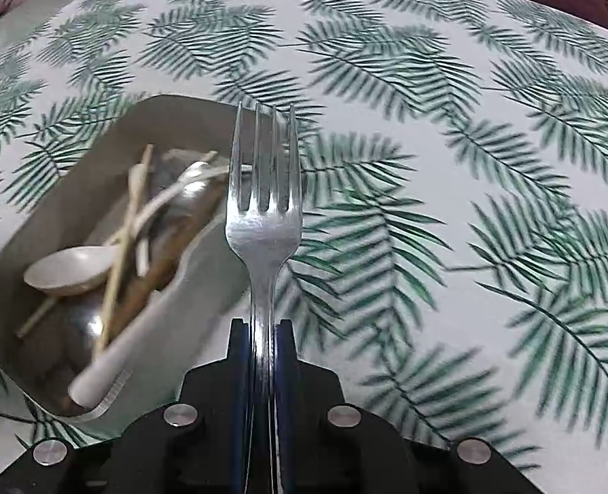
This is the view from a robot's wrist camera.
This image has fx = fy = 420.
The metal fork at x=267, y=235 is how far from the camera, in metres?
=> Somewhere near 0.15 m.
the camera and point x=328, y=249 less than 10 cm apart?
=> no
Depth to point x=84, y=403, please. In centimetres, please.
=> 17 cm from the camera.
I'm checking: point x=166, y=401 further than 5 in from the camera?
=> yes
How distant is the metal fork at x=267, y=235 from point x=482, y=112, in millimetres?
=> Just about 273 mm.
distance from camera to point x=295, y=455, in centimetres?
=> Around 7 cm.
